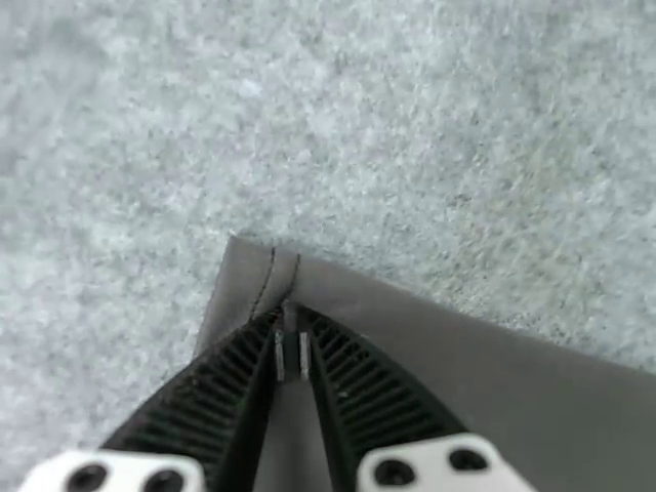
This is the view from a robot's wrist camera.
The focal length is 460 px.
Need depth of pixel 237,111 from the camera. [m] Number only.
0.123
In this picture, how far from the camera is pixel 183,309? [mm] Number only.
127
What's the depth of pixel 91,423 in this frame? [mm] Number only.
125
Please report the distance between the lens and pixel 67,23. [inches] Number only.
4.5
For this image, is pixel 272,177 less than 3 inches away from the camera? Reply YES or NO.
NO
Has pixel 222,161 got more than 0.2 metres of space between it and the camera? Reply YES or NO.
NO
